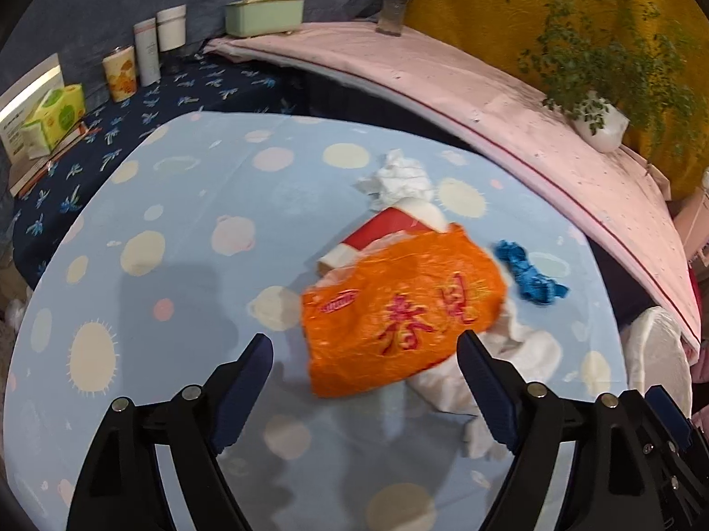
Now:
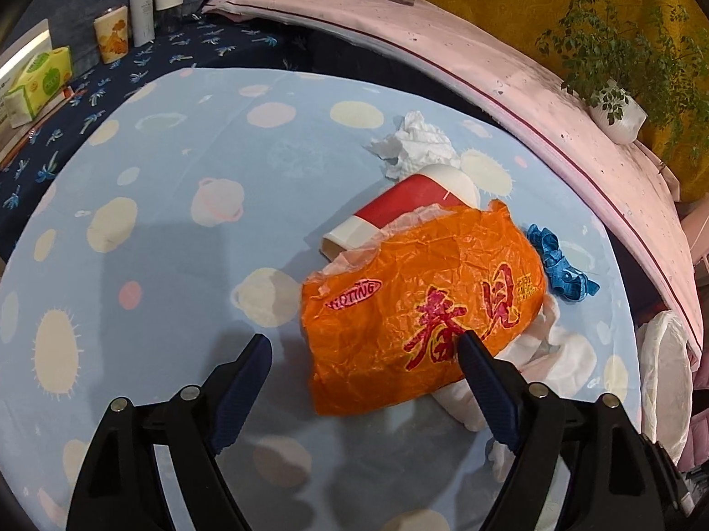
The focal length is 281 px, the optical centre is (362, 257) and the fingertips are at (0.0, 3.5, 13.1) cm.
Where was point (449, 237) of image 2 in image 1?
[410, 255]
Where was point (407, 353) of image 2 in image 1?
[379, 342]
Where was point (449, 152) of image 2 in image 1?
[425, 184]
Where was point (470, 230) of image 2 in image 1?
[427, 248]
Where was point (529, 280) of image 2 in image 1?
[483, 285]
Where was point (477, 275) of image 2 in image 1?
[434, 282]
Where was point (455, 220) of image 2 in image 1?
[416, 242]
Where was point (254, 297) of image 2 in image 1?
[265, 308]
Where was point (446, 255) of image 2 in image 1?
[408, 268]
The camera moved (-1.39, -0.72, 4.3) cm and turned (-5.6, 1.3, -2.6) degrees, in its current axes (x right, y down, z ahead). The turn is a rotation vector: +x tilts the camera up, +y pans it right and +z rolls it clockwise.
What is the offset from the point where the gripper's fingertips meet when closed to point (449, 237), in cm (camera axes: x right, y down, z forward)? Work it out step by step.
In image 1: (410, 255)
Lens distortion: small
Without the rotation = (410, 255) rotated by (5.6, -1.3, 2.6) degrees = (404, 230)
Disparity in x = 404 - 449 = -45 px
Pixels from centre = 404 - 362 = 42 px
Depth = (focal length * move right - pixels from centre * move ahead) / disparity = (281 * (-1.39) - 42 * 4.3) / (-45) = (-390.59 - 180.6) / (-45) = -571.19 / (-45) = 12.7 cm
Right of the camera ~ 4.1 cm
Down from the camera ~ -0.9 cm
Offset = (right, down, depth) - fingertips = (4.1, -0.9, 12.7) - (0.0, 3.5, 13.1) = (4.1, -4.4, -0.4) cm
If I closed now, would that point be between the fingertips? no
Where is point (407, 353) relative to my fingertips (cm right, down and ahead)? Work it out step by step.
In image 1: (379, 342)
Lens distortion: small
Without the rotation = (379, 342) rotated by (5.6, -1.3, 2.6) degrees = (369, 313)
Disparity in y = 313 - 353 = -40 px
Pixels from centre = 313 - 257 = 56 px
Depth = (focal length * move down - pixels from centre * move ahead) / disparity = (281 * (-0.72) - 56 * 4.3) / (-40) = (-202.32 - 240.8) / (-40) = -443.12 / (-40) = 11.1 cm
Right of the camera ~ 1.9 cm
Down from the camera ~ 4.0 cm
Offset = (right, down, depth) - fingertips = (1.9, 4.0, 11.1) - (0.0, 3.5, 13.1) = (1.9, 0.5, -2.0) cm
If I closed now, would that point be between the fingertips? yes
